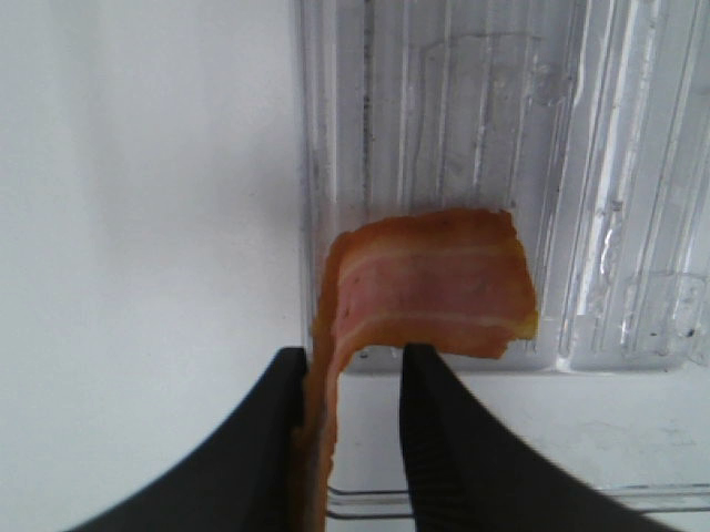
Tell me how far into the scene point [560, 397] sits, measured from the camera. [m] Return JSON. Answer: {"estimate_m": 0.181}
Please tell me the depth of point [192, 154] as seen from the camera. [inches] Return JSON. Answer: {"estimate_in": 6.0}
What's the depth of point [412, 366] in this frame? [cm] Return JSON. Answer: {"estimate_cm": 10.5}
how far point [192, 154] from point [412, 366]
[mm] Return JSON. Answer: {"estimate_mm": 88}
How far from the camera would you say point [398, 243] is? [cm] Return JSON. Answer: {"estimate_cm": 16.0}
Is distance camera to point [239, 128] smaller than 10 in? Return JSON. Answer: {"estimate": true}
